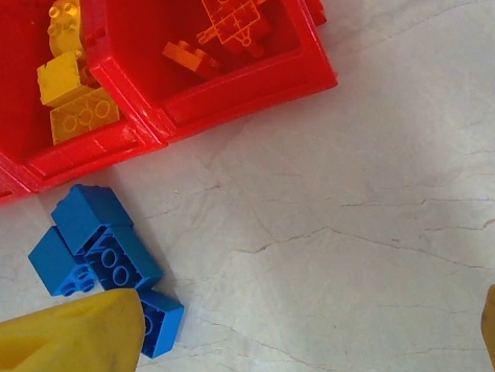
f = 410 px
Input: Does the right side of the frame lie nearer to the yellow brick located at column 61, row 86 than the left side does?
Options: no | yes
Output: no
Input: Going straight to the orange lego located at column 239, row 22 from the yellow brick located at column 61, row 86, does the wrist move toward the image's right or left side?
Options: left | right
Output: right
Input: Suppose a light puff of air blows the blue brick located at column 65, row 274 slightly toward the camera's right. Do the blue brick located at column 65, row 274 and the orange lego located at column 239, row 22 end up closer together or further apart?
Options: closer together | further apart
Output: closer together
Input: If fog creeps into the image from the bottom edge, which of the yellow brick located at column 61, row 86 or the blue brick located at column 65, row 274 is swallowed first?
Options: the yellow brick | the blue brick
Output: the blue brick
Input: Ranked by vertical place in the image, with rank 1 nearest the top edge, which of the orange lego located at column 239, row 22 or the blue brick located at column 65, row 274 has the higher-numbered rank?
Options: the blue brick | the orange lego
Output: the blue brick
